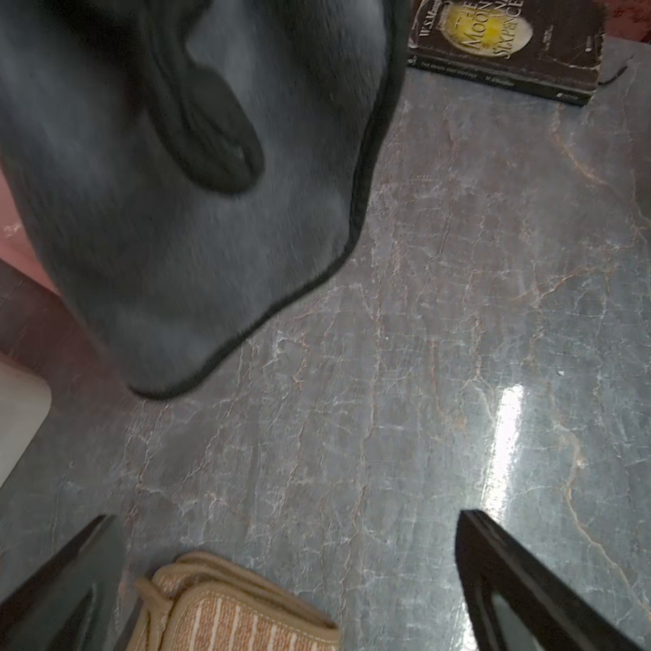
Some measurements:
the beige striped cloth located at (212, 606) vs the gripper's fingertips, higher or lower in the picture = lower
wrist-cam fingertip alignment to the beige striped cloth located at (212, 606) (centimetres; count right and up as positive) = -5.2, -18.0
